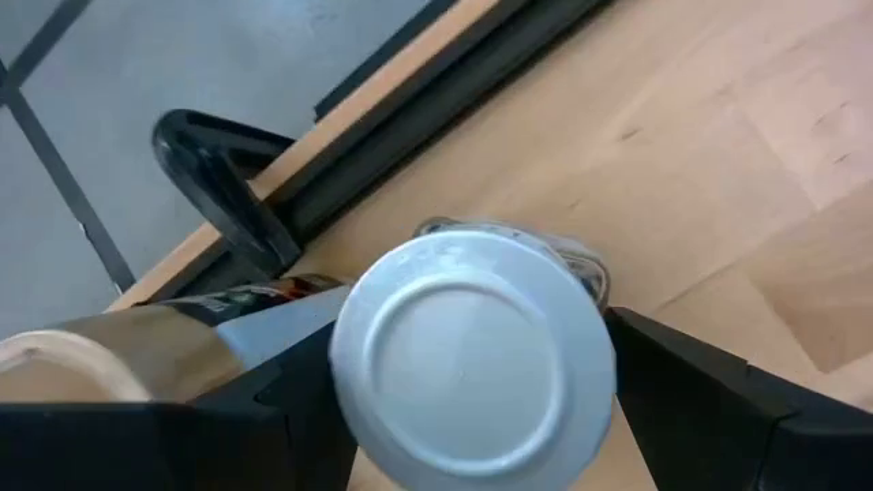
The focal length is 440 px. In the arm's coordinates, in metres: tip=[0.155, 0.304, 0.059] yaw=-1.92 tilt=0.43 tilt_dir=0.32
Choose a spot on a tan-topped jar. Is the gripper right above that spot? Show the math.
Tan-topped jar: pixel (75, 367)
Where the gripper would land: (481, 327)
Offset right in the picture ≈ -0.066 m
Offset up in the picture ≈ -0.002 m
Picture right, in the arm's axes = (cos(yaw), sin(yaw)) = (cos(-1.92), sin(-1.92)) = (-0.342, -0.940)
Picture up, in the arm's axes = (-sin(yaw), cos(yaw)) = (0.940, -0.342)
Move = offset right × picture right + offset up × picture up = -0.066 × (-0.342, -0.940) + (-0.002) × (0.940, -0.342) = (0.021, 0.063) m
New position = tip + move = (0.155, 0.304) + (0.021, 0.063) = (0.176, 0.367) m
Length of the move = √(0.021² + 0.063²) = 0.066 m
Lined up (within 0.02 m)? 0.066 ≥ 0.02, so no
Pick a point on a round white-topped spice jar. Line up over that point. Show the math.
Round white-topped spice jar: pixel (469, 362)
Where the gripper would land: (481, 327)
Offset right in the picture ≈ 0.005 m (measured parallel to the ground, though from here the point appears left of the landing spot)
Offset up in the picture ≈ 0.001 m
Picture right, in the arm's axes = (cos(yaw), sin(yaw)) = (cos(-1.92), sin(-1.92)) = (-0.342, -0.940)
Picture up, in the arm's axes = (-sin(yaw), cos(yaw)) = (0.940, -0.342)
Move = offset right × picture right + offset up × picture up = 0.005 × (-0.342, -0.940) + 0.001 × (0.940, -0.342) = (-0.001, -0.005) m
New position = tip + move = (0.155, 0.304) + (-0.001, -0.005) = (0.154, 0.299) m
Length of the move = √((-0.001)² + (-0.005)²) = 0.005 m
Lined up before the move (within 0.02 m)? 0.005 < 0.02, so yes
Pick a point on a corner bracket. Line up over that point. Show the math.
Corner bracket: pixel (224, 191)
Where the gripper would land: (481, 327)
Offset right in the picture ≈ -0.104 m
Offset up in the picture ≈ 0.041 m
Picture right, in the arm's axes = (cos(yaw), sin(yaw)) = (cos(-1.92), sin(-1.92)) = (-0.342, -0.940)
Picture up, in the arm's axes = (-sin(yaw), cos(yaw)) = (0.940, -0.342)
Move = offset right × picture right + offset up × picture up = -0.104 × (-0.342, -0.940) + 0.041 × (0.940, -0.342) = (0.074, 0.084) m
New position = tip + move = (0.155, 0.304) + (0.074, 0.084) = (0.229, 0.388) m
Length of the move = √(0.074² + 0.084²) = 0.112 m
Lined up before the move (within 0.02 m)? 0.112 ≥ 0.02, so no
